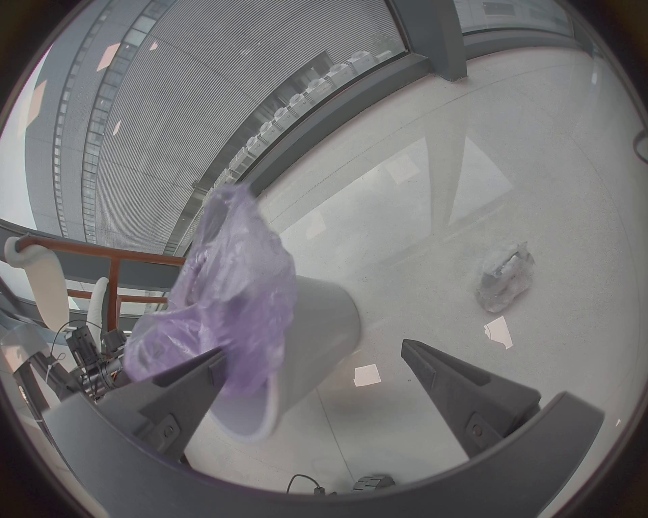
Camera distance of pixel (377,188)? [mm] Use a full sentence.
The distance between the lens and pixel (377,188) is 329 millimetres.

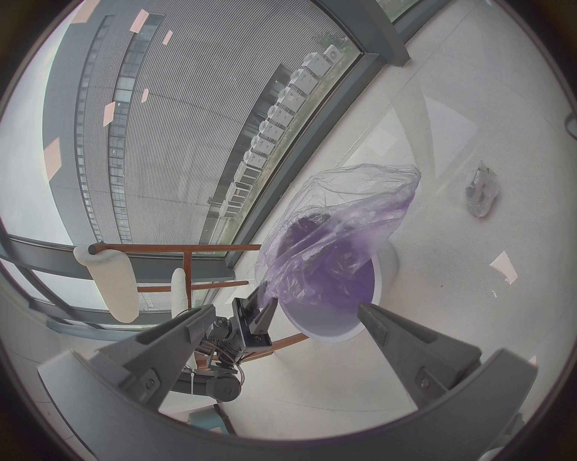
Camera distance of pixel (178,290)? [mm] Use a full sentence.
The distance between the lens and pixel (178,290) is 356 millimetres.

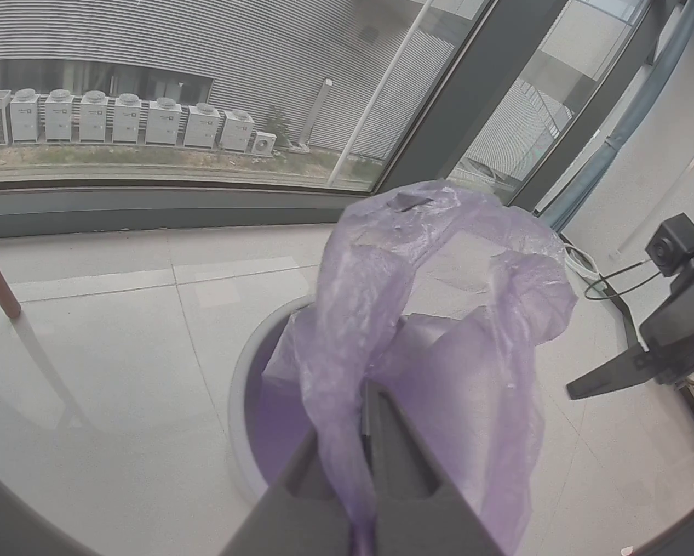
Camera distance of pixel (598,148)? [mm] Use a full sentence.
The distance between the lens and pixel (598,148) is 1646 millimetres.

